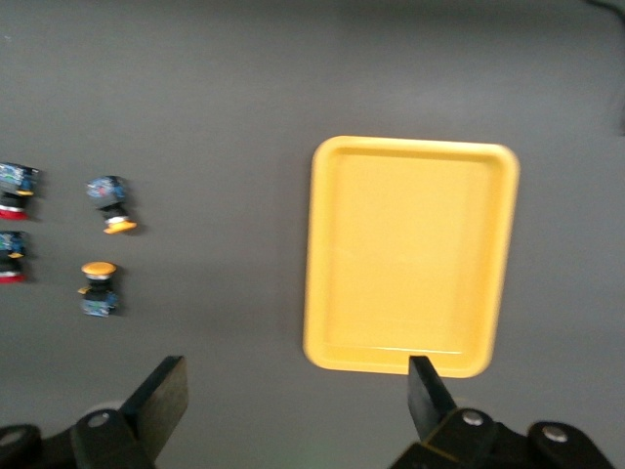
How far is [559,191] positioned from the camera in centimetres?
51.6

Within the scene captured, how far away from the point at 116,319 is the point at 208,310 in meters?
0.150

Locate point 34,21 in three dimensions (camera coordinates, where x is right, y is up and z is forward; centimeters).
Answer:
(-38.2, 29.2, 51.1)

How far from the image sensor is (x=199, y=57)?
0.508 m

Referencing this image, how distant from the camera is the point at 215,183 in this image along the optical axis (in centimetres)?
54.0

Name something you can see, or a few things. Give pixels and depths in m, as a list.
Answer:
- yellow tray (411,254): 0.542 m

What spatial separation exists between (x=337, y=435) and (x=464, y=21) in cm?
63.1

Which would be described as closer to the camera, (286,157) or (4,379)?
(286,157)

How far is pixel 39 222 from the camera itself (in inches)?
22.28

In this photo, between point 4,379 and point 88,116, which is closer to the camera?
point 88,116

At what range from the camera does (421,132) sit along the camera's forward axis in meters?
0.511

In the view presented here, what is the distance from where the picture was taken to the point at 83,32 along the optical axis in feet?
1.673

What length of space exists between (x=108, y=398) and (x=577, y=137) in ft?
2.646

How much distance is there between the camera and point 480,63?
49.1cm

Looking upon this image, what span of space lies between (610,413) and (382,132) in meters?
0.552

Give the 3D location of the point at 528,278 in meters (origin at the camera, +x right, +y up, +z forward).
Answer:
(0.308, -0.062, 0.541)

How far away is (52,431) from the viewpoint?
634mm

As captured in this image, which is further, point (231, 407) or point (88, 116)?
point (231, 407)
